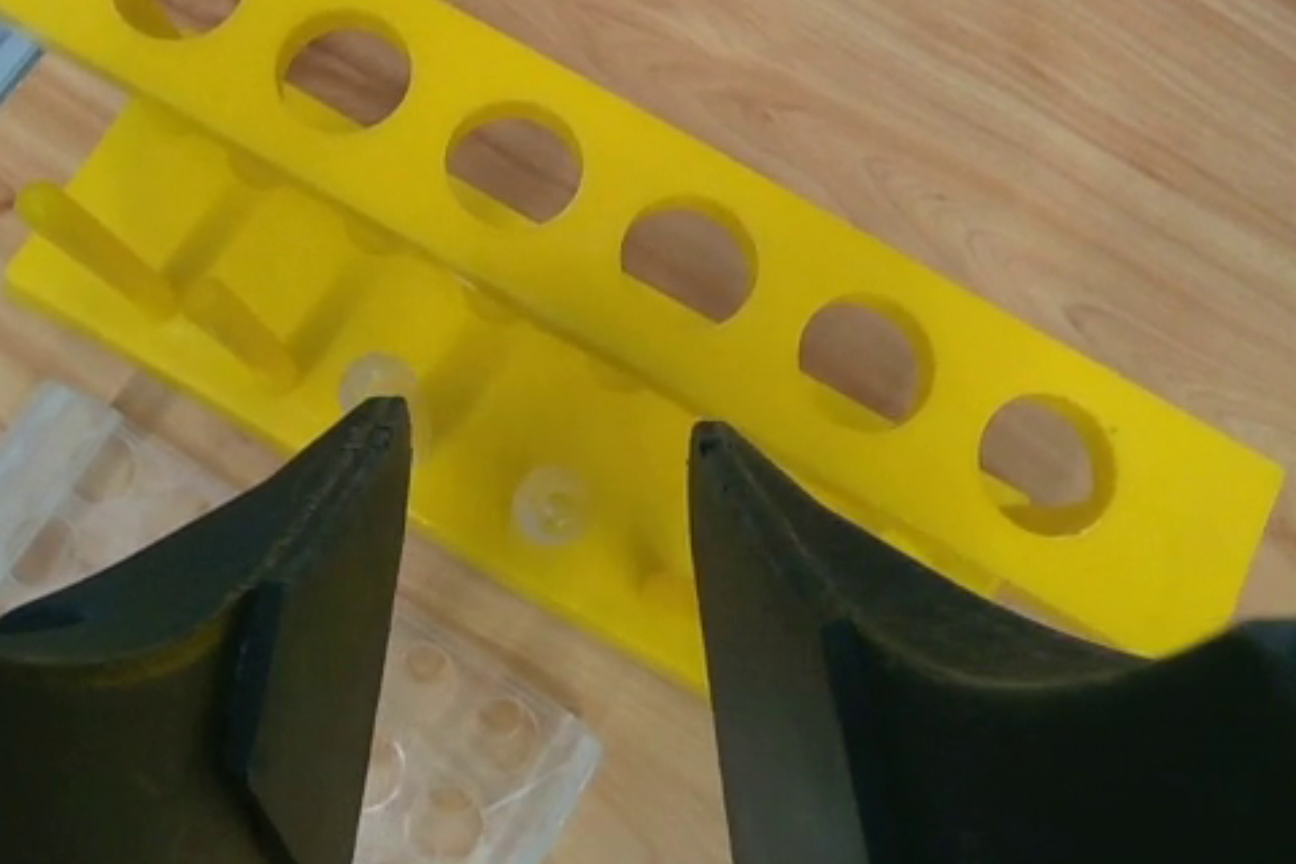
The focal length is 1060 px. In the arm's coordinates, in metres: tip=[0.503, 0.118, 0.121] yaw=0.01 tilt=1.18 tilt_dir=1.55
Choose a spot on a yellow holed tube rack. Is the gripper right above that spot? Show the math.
Yellow holed tube rack: at (292, 257)
Going straight down, the gripper lands at: (519, 509)
Gap right in the image: about -0.054 m
Gap up in the image: about 0.057 m
Image right, in the arm's axes = (cos(yaw), sin(yaw)) = (cos(0.01), sin(0.01)) = (1.000, 0.010)
Image up, in the arm's axes = (-sin(yaw), cos(yaw)) = (-0.010, 1.000)
Move = gap right * image right + gap up * image up = -0.054 * (1.000, 0.010) + 0.057 * (-0.010, 1.000) = (-0.055, 0.056) m
Target = tip + move = (0.503, 0.118) + (-0.055, 0.056) = (0.448, 0.174) m
Distance to move = sqrt((-0.055)^2 + 0.056^2) = 0.078 m
Lined up (within 0.02 m)? 0.078 >= 0.02, so no
